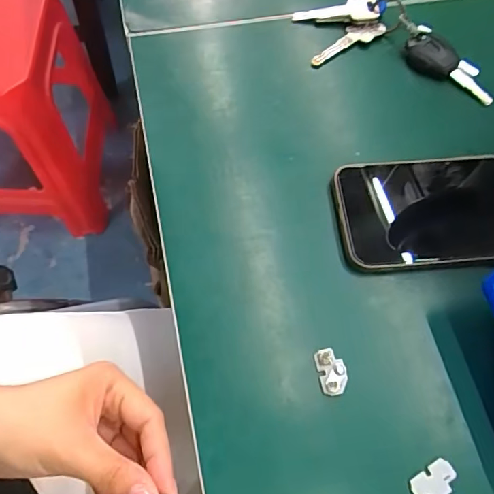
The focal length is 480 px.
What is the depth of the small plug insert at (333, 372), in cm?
28.7
